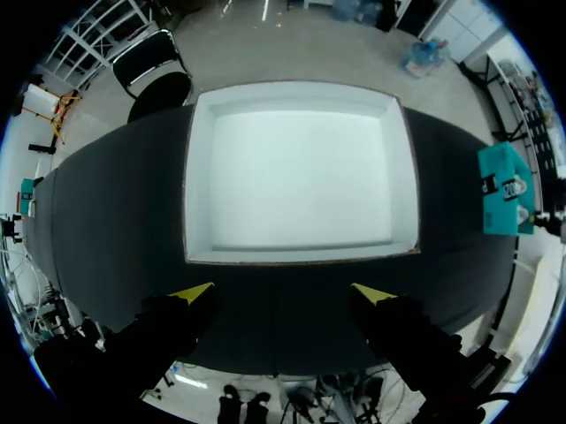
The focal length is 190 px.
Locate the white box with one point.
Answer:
(301, 256)

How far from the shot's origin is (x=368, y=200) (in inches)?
13.72

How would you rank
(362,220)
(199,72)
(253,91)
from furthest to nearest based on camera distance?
(199,72) > (362,220) > (253,91)

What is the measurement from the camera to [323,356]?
34.9cm

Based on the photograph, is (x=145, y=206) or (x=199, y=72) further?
(x=199, y=72)

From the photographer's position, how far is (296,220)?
1.146 ft

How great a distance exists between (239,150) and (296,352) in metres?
0.461

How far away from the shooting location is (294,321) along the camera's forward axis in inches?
13.78

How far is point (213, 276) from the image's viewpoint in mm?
351

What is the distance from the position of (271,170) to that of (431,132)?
0.444 m

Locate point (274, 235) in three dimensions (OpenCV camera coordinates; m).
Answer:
(-0.017, 0.035, 0.349)

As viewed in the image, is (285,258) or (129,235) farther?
(129,235)

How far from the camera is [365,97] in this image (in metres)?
0.264

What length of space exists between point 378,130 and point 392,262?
0.295m

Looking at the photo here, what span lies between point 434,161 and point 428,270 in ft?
0.917

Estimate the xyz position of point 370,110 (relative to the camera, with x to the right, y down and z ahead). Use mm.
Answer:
(186, -229, 325)

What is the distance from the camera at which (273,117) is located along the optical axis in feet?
1.147

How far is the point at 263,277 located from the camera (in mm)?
351
